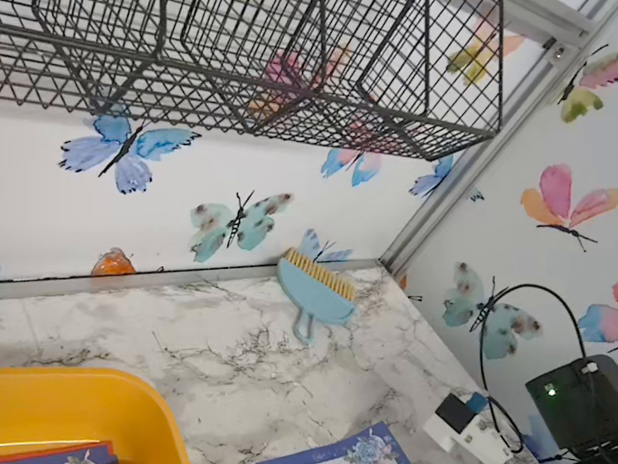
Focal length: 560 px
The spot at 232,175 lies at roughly 24.0 in from the camera.
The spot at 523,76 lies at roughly 32.3 in from the camera.
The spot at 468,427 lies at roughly 23.8 in from the camera.
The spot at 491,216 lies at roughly 35.5 in from the camera.
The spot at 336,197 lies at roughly 30.5 in from the camera.
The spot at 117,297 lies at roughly 22.1 in from the camera.
